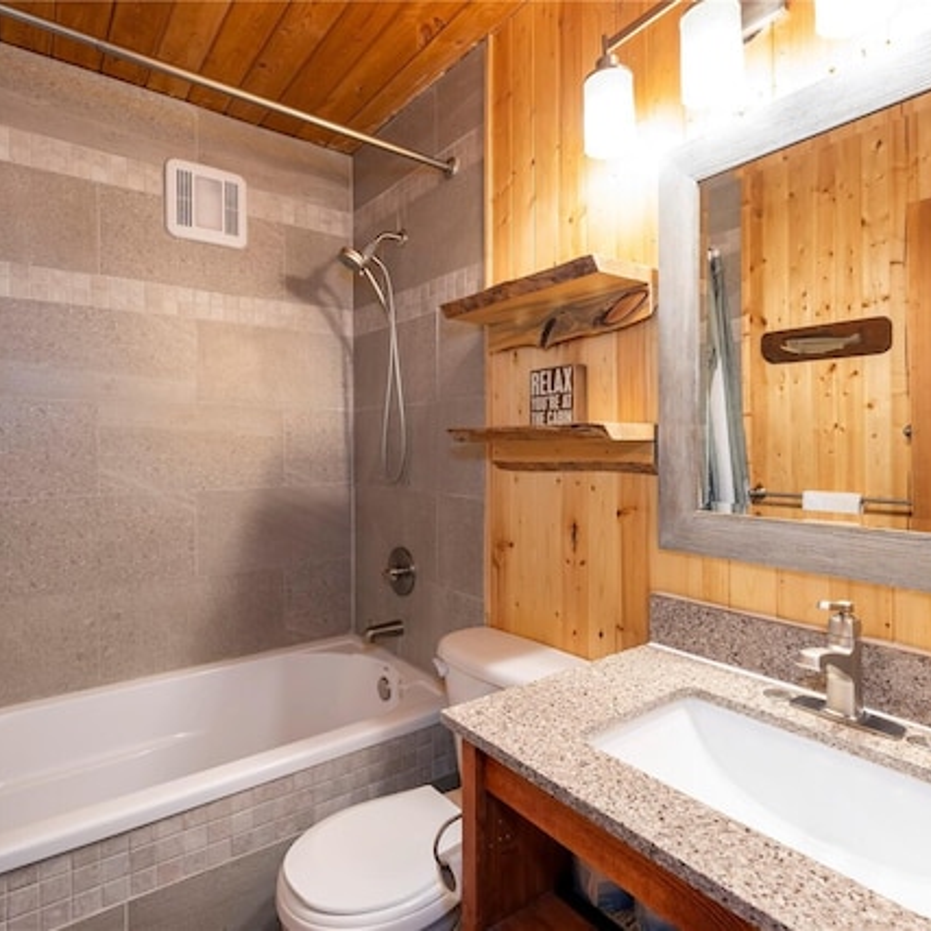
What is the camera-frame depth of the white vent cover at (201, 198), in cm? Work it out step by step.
Edges: (205, 165), (205, 243)
Real size across the view ≈ 26.8 cm
Apparent size = 243 - 165 = 78 px
Focal length ≈ 630 px
Depth = focal length · real size / apparent size = 630 · 26.8 / 78 = 216.5 cm
